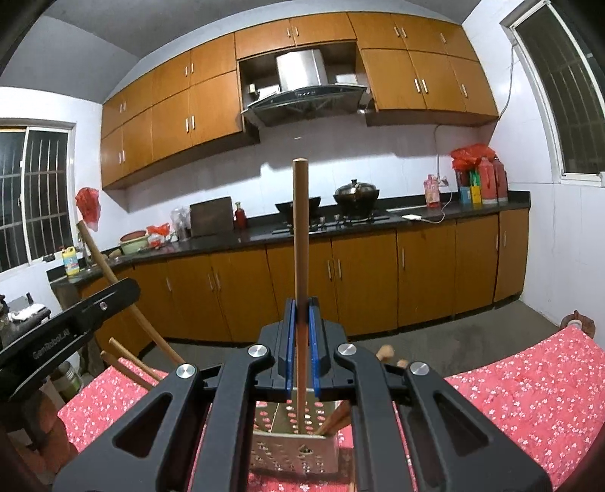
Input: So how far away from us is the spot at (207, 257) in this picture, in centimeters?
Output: 142
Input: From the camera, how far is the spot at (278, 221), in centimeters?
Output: 190
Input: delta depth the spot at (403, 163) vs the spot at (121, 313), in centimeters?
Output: 42
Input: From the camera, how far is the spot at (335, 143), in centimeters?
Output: 174
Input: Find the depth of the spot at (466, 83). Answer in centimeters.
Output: 115
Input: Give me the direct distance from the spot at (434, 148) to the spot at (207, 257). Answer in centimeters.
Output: 198
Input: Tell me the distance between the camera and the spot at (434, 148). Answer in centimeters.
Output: 164
